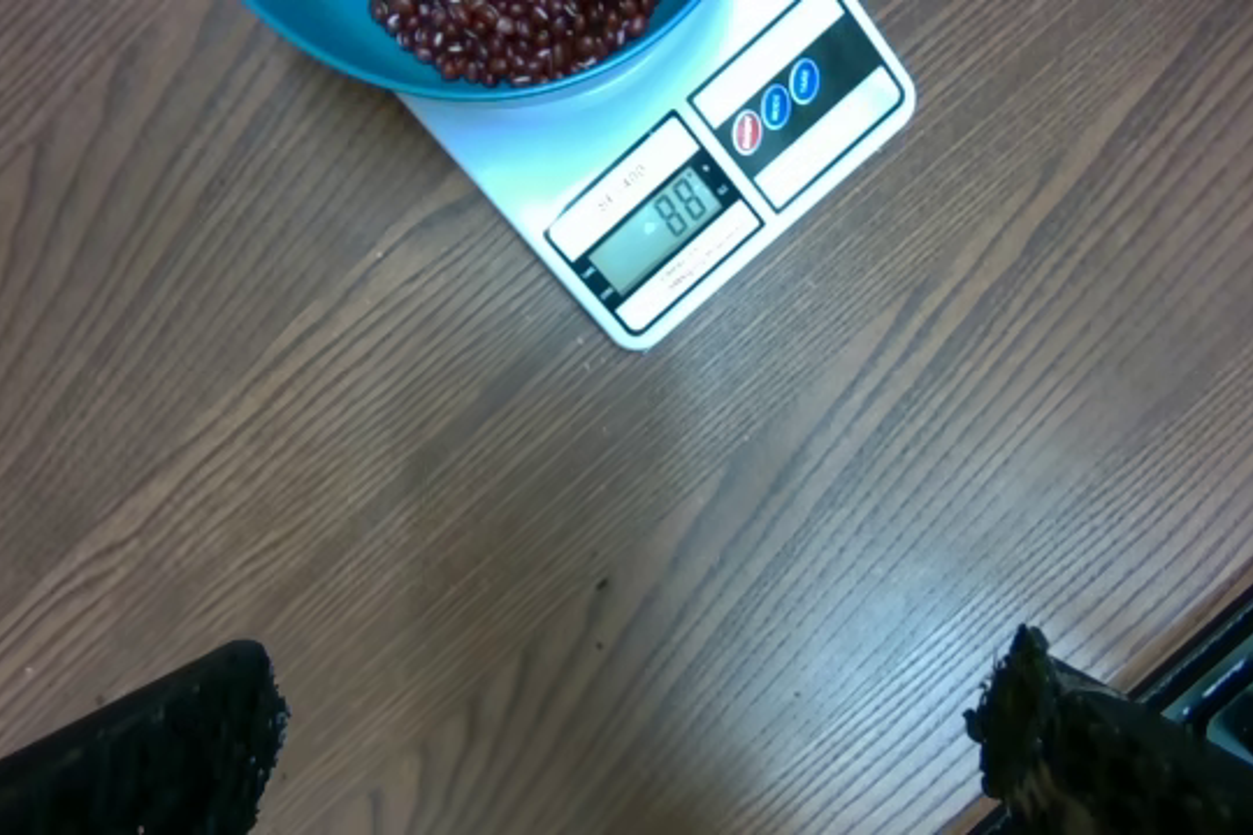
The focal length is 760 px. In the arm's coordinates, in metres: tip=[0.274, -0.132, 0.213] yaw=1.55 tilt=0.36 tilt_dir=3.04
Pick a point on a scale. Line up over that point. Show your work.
Scale: at (657, 165)
Where the gripper would land: (627, 448)
Error right in the picture ≈ 0.010 m
Error up in the picture ≈ 0.110 m
Picture right, in the arm's axes = (cos(yaw), sin(yaw)) = (cos(1.55), sin(1.55)) = (0.021, 1.000)
Picture up, in the arm's axes = (-sin(yaw), cos(yaw)) = (-1.000, 0.021)
Move = error right × picture right + error up × picture up = 0.010 × (0.021, 1.000) + 0.110 × (-1.000, 0.021) = (-0.110, 0.012) m
Target = tip + move = (0.274, -0.132) + (-0.110, 0.012) = (0.164, -0.120) m
Length of the move = √((-0.110)² + 0.012²) = 0.111 m
Lined up already (within 0.02 m)? 0.111 ≥ 0.02, so no
